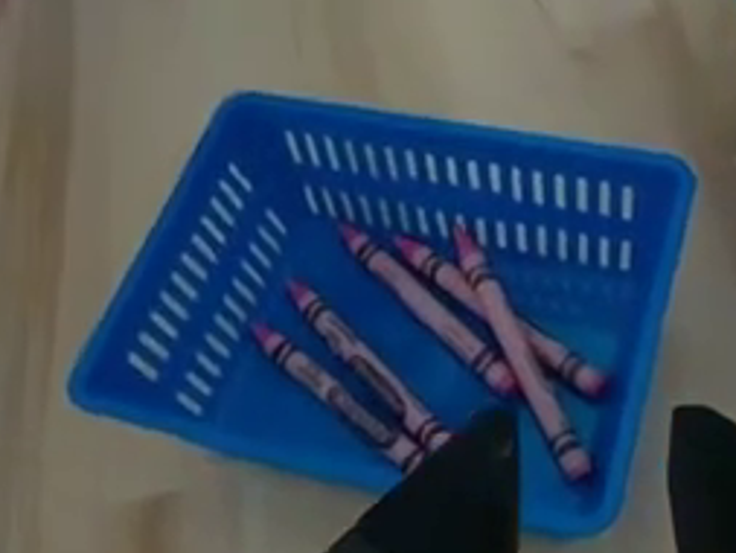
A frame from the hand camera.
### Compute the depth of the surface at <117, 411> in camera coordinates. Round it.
Its depth is about 26 cm.

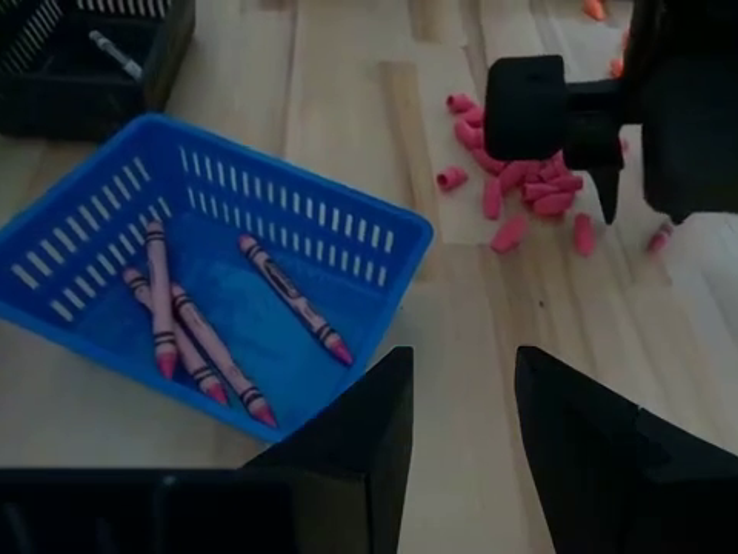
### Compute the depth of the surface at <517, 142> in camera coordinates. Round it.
Its depth is about 25 cm.

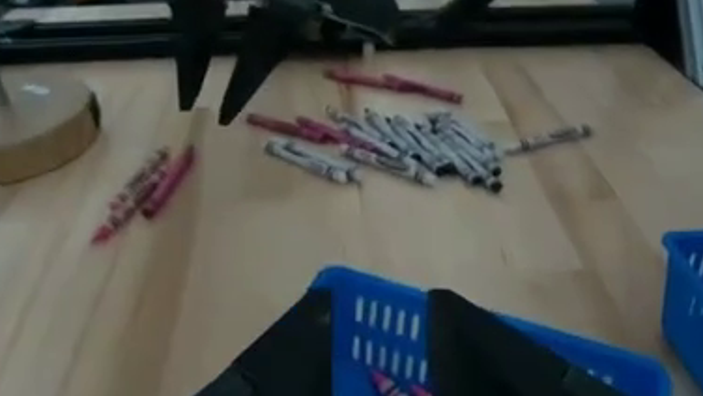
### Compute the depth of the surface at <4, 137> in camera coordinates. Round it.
Its depth is about 45 cm.

